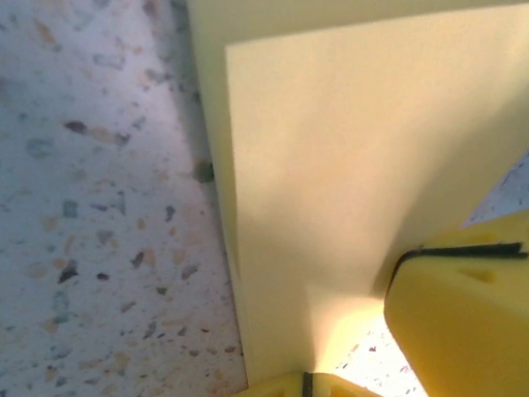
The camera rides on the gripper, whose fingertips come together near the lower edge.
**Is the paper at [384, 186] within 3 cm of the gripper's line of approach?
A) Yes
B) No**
B

